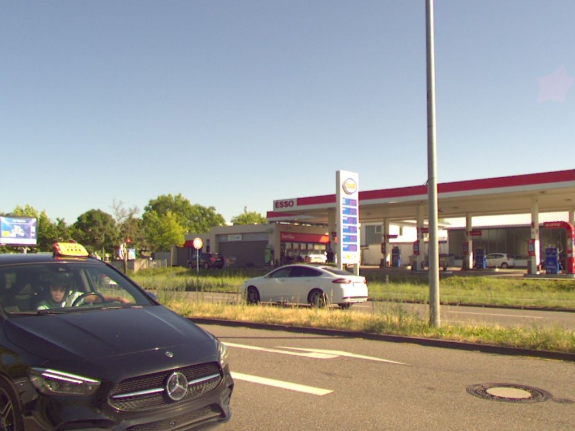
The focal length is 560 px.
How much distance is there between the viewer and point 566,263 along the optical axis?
139 feet

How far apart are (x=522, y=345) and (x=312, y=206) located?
115 feet

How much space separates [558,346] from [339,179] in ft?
77.6

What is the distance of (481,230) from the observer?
192 ft

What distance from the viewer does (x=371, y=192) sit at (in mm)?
40071

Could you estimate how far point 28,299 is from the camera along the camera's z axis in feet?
19.1

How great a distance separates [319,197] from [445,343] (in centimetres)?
3438

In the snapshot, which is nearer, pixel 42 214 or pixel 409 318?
pixel 409 318

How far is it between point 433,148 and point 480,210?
38.5 meters

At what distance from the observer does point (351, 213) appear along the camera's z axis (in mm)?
32011

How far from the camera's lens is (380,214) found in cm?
4882

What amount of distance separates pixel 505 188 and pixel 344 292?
20.4 metres

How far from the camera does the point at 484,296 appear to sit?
2564 cm

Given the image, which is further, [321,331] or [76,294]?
[321,331]

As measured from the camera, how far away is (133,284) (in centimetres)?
548

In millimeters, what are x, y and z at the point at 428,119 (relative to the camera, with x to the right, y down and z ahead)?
(2444, -1603, 9915)

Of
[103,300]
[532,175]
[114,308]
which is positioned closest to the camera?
[114,308]

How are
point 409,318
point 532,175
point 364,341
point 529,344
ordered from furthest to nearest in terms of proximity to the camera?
point 532,175 → point 409,318 → point 364,341 → point 529,344

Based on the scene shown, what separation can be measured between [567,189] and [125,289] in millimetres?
33536

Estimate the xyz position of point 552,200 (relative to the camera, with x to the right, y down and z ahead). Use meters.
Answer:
(18.24, -0.97, 39.28)

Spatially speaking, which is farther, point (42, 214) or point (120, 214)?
point (42, 214)

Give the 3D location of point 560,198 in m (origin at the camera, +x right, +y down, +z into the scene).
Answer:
(18.11, -1.09, 37.91)

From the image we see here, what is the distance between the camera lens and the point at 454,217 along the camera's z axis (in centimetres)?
5242
